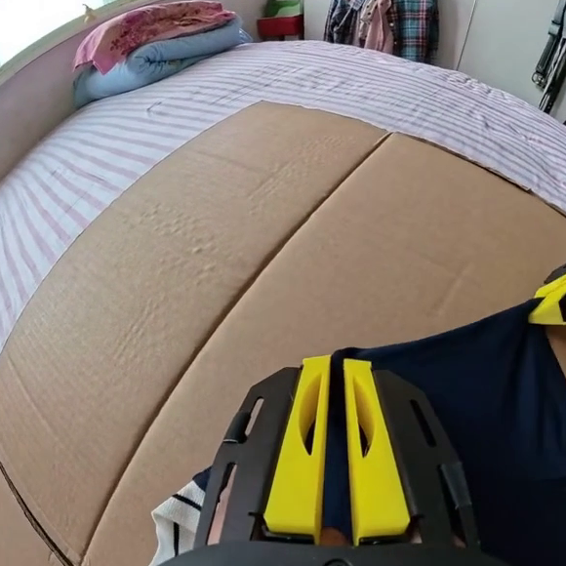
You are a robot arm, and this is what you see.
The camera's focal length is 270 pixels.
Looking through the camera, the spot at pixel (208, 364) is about 230 millimeters away.
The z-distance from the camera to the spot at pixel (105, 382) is 233 millimeters.
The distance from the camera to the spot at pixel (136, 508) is 165 millimeters.
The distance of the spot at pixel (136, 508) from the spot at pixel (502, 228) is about 503 millimeters.
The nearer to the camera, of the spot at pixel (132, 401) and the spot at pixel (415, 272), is the spot at pixel (132, 401).
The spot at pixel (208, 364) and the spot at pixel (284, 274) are 111 millimeters apart.
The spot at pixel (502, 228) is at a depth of 282 millimeters.
